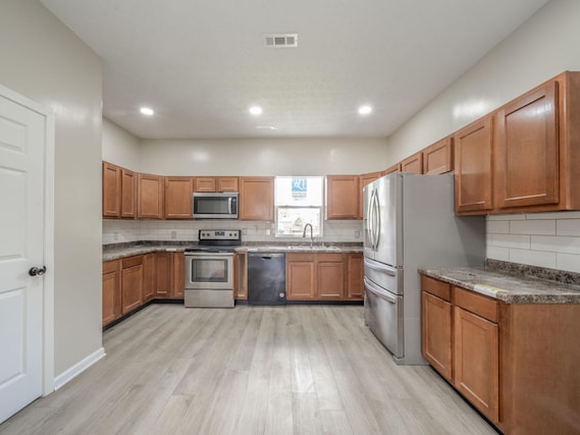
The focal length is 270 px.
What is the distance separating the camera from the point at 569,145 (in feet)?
5.20

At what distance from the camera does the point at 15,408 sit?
173 cm

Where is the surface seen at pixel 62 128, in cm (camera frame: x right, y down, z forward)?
(-183, -71, 207)

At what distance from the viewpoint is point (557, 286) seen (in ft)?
6.01

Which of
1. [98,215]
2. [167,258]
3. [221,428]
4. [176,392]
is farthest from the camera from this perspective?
[167,258]

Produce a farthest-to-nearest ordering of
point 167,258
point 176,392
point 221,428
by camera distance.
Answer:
point 167,258 → point 176,392 → point 221,428

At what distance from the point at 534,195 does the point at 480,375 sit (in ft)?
3.99

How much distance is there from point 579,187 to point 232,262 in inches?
151

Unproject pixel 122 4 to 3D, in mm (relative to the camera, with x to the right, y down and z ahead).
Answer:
(-1219, -1545, 1893)

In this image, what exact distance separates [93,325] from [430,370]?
3.14 m

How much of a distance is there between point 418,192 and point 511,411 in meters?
1.71

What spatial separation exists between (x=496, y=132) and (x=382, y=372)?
7.13 feet

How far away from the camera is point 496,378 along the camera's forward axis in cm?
169

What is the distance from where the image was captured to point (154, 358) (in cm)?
258

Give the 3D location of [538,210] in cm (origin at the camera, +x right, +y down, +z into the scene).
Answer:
(157, -4, 178)

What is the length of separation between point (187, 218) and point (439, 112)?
161 inches

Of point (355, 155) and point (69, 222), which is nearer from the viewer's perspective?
point (69, 222)

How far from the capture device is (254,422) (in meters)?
1.77

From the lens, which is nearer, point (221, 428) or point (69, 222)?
point (221, 428)

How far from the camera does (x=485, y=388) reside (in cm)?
178

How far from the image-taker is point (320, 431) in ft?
5.62

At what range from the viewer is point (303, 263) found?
4440 millimetres

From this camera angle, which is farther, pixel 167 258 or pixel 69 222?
pixel 167 258
